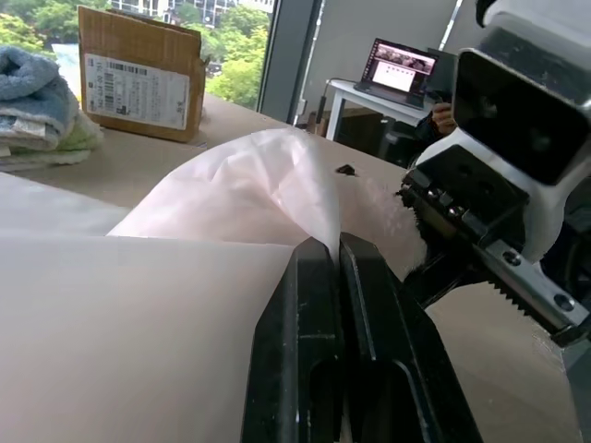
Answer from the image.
Can the camera see the laptop right now?
yes
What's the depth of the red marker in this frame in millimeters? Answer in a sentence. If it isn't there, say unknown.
unknown
